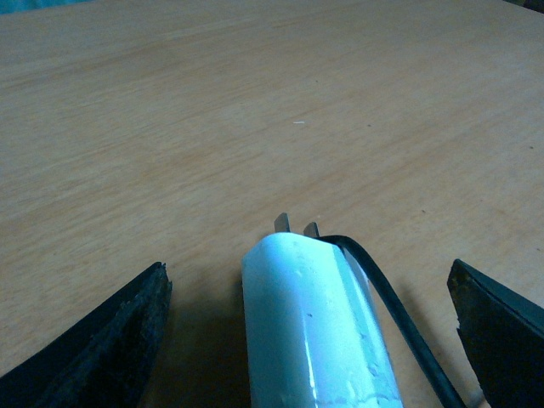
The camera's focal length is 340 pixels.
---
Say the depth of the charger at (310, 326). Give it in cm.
8.1cm
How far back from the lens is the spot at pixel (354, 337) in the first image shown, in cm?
8.2cm
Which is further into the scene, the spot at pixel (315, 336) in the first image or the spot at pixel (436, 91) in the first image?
the spot at pixel (436, 91) in the first image
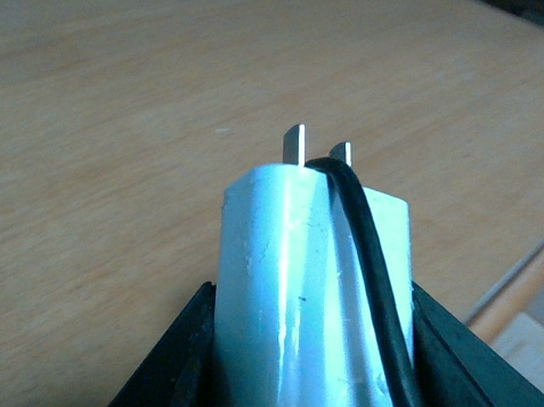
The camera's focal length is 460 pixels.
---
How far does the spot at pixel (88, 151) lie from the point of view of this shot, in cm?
21.6cm
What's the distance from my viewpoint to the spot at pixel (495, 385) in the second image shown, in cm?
6.5cm
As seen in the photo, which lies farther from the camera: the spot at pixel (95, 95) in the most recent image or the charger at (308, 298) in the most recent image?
the spot at pixel (95, 95) in the most recent image
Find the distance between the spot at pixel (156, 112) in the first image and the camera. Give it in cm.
20.3cm
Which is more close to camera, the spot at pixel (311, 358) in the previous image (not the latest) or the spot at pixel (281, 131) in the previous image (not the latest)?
the spot at pixel (311, 358) in the previous image (not the latest)
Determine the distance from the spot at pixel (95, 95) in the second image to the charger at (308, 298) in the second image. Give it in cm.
21.6cm
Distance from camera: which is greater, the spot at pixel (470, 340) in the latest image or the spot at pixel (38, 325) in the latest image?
the spot at pixel (38, 325) in the latest image
